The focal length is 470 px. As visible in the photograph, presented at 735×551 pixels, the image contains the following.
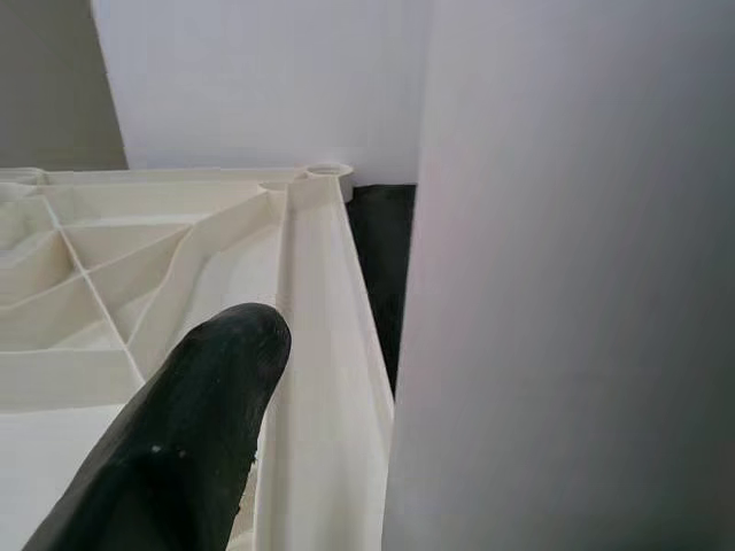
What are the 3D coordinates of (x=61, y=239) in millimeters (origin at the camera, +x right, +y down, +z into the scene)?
(-207, -20, 313)

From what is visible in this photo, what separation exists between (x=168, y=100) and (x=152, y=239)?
232 millimetres

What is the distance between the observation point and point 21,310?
0.239 meters

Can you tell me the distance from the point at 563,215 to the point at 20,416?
233mm

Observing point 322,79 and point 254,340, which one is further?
point 322,79

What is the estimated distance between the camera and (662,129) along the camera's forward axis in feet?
0.161

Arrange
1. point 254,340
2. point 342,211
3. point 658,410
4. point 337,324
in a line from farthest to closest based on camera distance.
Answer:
point 342,211 > point 337,324 > point 254,340 > point 658,410

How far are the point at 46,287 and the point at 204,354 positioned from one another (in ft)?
0.888

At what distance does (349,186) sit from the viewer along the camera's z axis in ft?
1.585

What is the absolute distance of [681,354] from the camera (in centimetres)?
5.3

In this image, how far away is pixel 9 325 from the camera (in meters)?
0.229

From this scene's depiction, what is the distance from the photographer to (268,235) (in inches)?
14.63

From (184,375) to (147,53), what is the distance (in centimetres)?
51.7

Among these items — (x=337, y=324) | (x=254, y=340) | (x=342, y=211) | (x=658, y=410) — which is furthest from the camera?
(x=342, y=211)

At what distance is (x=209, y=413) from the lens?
0.063 metres

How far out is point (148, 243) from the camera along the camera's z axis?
326 millimetres

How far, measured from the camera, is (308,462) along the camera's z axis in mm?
162

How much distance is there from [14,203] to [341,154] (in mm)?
299

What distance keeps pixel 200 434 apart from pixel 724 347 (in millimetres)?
64

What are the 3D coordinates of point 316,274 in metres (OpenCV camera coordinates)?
(-0.033, 0.004, 0.304)

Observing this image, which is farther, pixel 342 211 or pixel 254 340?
pixel 342 211

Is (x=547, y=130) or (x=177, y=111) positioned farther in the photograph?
(x=177, y=111)

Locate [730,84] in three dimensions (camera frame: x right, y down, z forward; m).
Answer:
(0.041, -0.021, 0.052)
